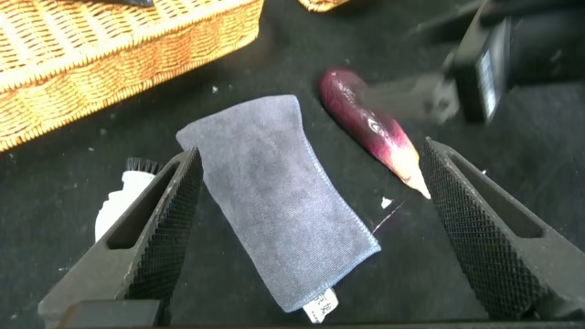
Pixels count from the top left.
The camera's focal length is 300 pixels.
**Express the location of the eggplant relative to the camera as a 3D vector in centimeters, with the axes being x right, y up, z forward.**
(8.6, 3.3, 28.8)

